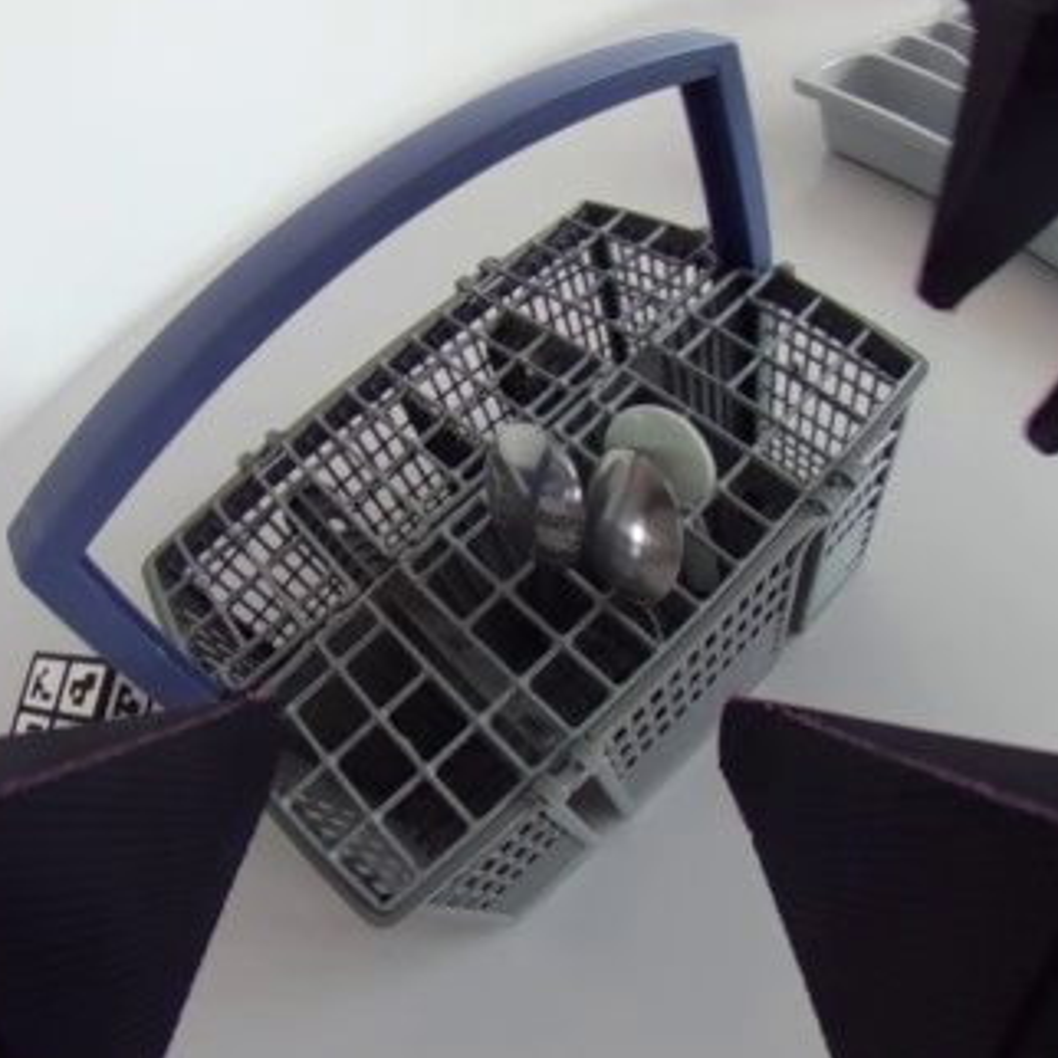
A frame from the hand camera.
What's the actual width across the shiny metal utensil at (639, 533)? Measure in cm. A rough figure will do. 2 cm
how long the shiny metal utensil at (639, 533) is? Measure in cm. A rough figure will do. 3 cm
how far is it the blue handle at (593, 80) to the basket at (507, 698)
Measure in cm. A rough figure will do. 14 cm
distance from camera to the shiny metal utensil at (639, 533)? Measure in cm. A rough figure will do. 16 cm
Which sits closer to the camera, the blue handle or the basket at (507, 698), in this frame? The blue handle
